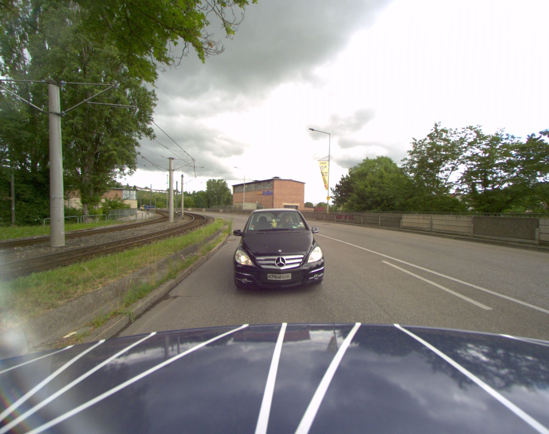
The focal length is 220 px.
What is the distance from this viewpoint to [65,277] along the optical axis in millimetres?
4790

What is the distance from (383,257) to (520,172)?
13434 millimetres

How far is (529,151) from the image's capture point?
12190mm

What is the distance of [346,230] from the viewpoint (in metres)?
15.3

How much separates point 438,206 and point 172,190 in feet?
80.4

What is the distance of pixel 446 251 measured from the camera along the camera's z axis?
7558mm

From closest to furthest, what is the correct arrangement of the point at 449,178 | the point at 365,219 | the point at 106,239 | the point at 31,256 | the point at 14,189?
the point at 31,256 → the point at 106,239 → the point at 365,219 → the point at 449,178 → the point at 14,189

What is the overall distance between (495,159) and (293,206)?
4525 centimetres

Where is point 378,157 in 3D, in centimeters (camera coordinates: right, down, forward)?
(1988, -1129, 4017)

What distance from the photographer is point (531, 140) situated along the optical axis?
41.8 ft

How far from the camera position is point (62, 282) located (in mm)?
4347

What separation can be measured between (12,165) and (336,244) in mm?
27305

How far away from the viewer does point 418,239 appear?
10.4 meters

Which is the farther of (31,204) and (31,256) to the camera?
(31,204)

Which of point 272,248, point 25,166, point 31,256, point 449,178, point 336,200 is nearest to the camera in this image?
point 272,248

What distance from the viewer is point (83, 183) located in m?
22.5

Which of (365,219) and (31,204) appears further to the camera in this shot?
(31,204)

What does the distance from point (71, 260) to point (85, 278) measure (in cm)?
491

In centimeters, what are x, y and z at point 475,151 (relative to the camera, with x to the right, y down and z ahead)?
(1562, -506, 1604)

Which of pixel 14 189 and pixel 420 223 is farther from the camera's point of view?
pixel 14 189

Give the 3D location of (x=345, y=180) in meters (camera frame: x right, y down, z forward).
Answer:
(11.50, -5.84, 33.99)

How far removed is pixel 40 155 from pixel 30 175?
4146mm

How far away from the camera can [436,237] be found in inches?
401
